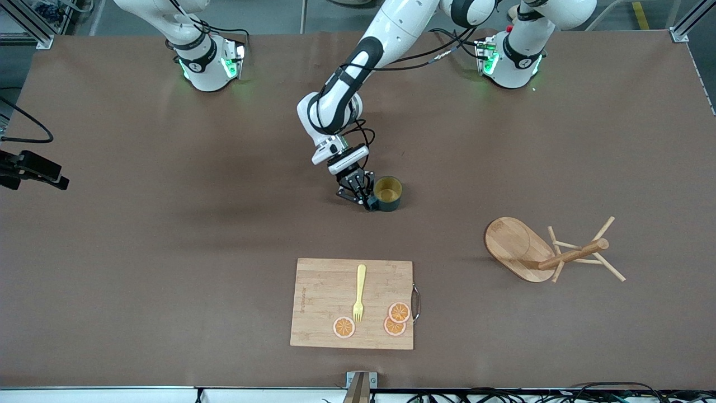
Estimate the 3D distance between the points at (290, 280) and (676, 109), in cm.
138.7
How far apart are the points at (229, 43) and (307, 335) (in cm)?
105.2
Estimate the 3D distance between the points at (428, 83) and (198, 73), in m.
0.78
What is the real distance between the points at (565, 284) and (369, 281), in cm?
55.3
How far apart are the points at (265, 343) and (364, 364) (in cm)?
27.4
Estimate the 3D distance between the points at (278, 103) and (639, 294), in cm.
124.0
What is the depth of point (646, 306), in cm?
101.1
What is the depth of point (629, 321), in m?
1.00
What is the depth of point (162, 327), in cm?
101.7
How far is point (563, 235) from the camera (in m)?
1.09
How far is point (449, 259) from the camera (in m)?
1.07
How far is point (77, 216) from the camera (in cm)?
113.4
